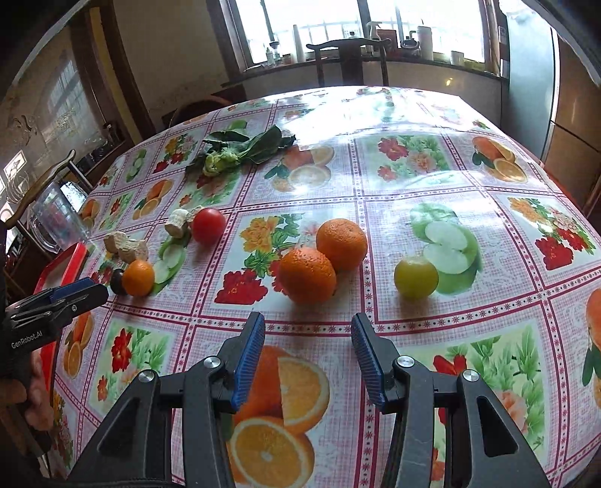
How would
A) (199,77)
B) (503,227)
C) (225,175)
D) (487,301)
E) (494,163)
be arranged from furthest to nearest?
(199,77) > (225,175) > (494,163) > (503,227) > (487,301)

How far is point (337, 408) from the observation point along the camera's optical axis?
0.102m

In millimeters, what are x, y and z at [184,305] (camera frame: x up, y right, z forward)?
(-37, -95, 163)

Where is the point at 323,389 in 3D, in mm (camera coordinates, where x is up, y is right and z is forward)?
(-70, 10, 110)

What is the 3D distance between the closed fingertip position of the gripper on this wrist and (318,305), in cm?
1.7

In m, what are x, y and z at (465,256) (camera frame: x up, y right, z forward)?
(0.002, 0.111, 0.133)

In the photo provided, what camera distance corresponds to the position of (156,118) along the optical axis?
133.6cm

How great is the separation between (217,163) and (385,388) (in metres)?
0.286

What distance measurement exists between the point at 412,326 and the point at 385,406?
0.070m

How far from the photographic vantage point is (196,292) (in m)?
0.170

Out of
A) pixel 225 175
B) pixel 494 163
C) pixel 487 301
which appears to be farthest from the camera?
pixel 225 175

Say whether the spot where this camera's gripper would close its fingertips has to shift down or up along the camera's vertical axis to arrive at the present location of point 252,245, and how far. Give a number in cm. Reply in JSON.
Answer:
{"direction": "up", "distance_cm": 4.8}

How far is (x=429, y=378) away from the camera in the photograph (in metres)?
0.064

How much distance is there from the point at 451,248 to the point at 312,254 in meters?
0.101

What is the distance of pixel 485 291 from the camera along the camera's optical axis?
113 millimetres

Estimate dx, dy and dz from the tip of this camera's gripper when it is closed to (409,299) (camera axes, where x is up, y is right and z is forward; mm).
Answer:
(11, 63, 3)

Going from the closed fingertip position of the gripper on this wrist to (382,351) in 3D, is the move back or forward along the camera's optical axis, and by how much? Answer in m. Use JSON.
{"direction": "back", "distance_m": 0.045}

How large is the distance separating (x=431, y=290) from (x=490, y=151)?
232mm

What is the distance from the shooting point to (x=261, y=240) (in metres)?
0.191

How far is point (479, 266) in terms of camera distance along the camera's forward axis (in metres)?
0.124

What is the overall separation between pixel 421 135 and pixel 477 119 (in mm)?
150

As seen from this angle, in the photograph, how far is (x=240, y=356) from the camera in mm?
81

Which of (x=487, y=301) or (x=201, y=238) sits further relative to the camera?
(x=201, y=238)

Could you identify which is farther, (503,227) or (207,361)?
(503,227)

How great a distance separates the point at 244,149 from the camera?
11.63 inches

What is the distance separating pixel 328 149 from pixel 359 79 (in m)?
1.135

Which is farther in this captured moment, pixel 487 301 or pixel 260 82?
pixel 260 82
